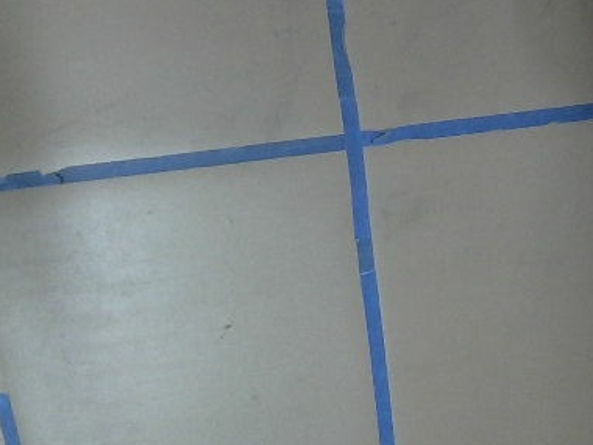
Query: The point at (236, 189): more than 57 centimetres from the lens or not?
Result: no
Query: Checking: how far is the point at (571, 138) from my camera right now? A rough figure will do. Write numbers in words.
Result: forty-three centimetres
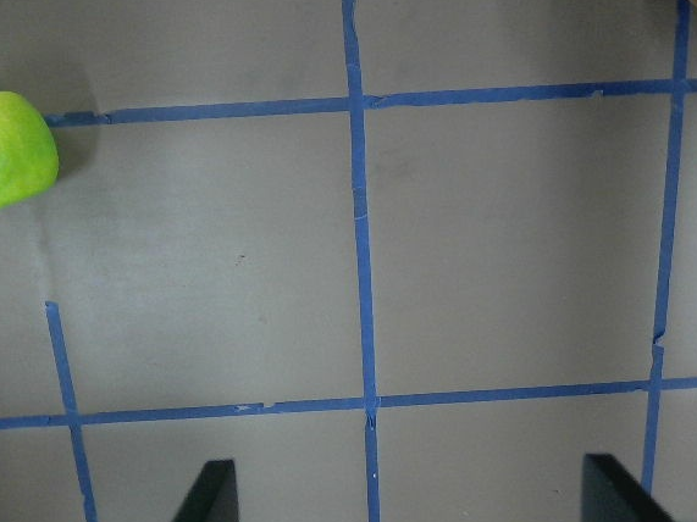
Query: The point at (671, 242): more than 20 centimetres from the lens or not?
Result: yes
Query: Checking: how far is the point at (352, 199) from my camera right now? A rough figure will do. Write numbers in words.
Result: forty-three centimetres
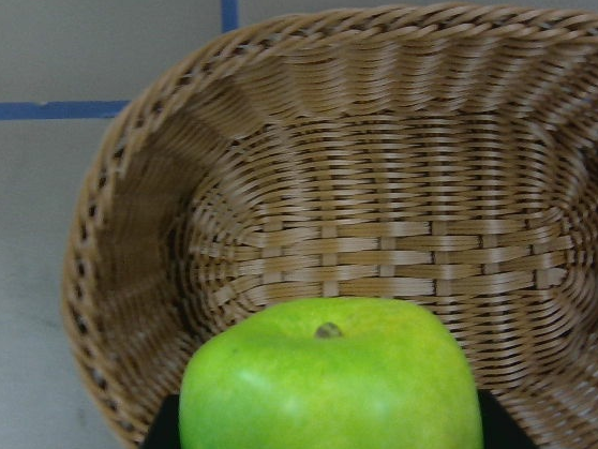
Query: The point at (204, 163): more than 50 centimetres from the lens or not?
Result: no
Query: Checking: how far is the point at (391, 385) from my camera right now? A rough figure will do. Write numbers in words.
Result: twelve centimetres
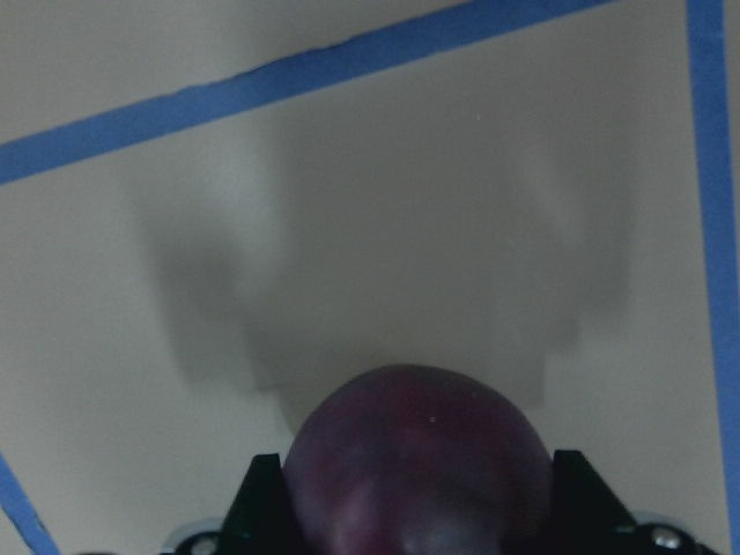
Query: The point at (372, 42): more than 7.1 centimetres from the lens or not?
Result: yes
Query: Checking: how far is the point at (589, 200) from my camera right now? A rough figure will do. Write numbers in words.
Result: fifteen centimetres
